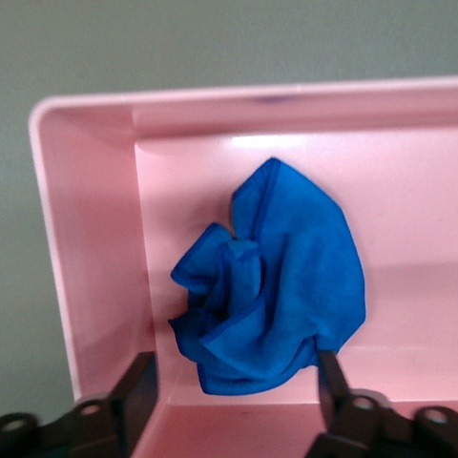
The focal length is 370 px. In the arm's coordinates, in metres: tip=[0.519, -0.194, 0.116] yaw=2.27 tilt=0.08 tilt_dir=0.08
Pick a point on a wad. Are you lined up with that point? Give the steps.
Wad: pixel (274, 285)
Spot straight below the gripper: (249, 296)
Error right in the picture ≈ 0.017 m
Error up in the picture ≈ 0.006 m
Picture right, in the arm's axes = (cos(yaw), sin(yaw)) = (cos(2.27), sin(2.27)) = (-0.644, 0.765)
Picture up, in the arm's axes = (-sin(yaw), cos(yaw)) = (-0.765, -0.644)
Move = error right × picture right + error up × picture up = 0.017 × (-0.644, 0.765) + 0.006 × (-0.765, -0.644) = (-0.016, 0.009) m
Goal = tip + move = (0.519, -0.194) + (-0.016, 0.009) = (0.503, -0.185) m
Length of the move = √((-0.016)² + 0.009²) = 0.018 m
Lined up (within 0.02 m)? 0.018 < 0.02, so yes
